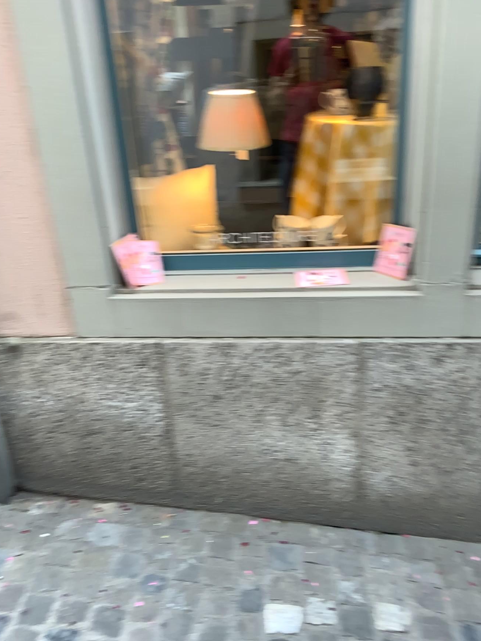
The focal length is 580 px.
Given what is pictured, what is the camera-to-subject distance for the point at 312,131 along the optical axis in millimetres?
2105

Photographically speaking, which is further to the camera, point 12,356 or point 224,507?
point 224,507

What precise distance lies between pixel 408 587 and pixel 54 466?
1269mm

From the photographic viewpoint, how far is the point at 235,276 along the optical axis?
185 cm

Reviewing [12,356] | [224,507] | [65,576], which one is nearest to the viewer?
[65,576]

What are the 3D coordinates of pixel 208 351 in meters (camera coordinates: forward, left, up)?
(1.84, 0.10, -0.10)

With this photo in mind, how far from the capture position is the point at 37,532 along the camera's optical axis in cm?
197

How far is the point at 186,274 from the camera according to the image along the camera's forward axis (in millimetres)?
1885

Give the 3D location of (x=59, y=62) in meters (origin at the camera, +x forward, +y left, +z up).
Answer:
(1.54, 0.48, 0.69)

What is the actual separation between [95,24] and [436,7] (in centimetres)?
89

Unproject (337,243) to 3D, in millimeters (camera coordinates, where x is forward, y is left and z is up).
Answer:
(2114, -351, 278)

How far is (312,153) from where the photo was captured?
213 cm

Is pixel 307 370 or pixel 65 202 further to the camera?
pixel 307 370

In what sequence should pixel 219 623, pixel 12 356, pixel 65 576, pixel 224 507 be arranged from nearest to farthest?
pixel 219 623
pixel 65 576
pixel 12 356
pixel 224 507

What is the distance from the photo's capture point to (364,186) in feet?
6.55

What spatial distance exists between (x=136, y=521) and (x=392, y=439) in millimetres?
923

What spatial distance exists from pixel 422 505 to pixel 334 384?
546 mm

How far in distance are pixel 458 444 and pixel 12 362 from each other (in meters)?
1.48

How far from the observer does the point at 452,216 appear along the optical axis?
1.56 metres

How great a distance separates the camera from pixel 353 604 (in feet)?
5.76

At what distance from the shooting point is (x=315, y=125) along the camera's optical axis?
2.10 meters

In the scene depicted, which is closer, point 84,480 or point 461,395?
point 461,395

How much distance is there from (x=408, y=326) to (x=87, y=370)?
1.04 meters
